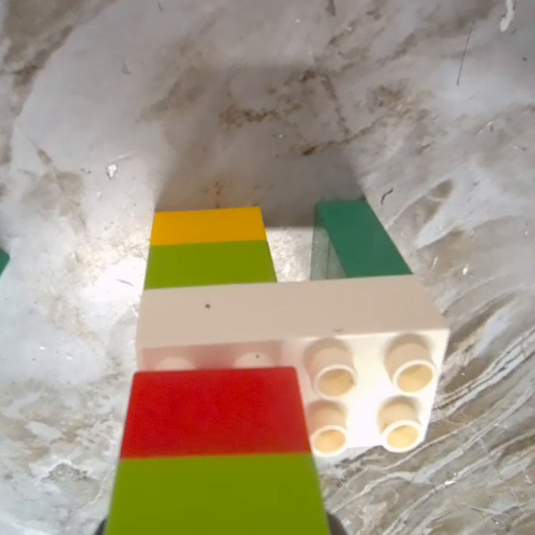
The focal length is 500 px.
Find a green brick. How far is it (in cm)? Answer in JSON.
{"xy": [209, 520], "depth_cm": 7.9}
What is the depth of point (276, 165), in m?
0.14
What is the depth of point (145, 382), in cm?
10.1
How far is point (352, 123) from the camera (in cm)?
13.9
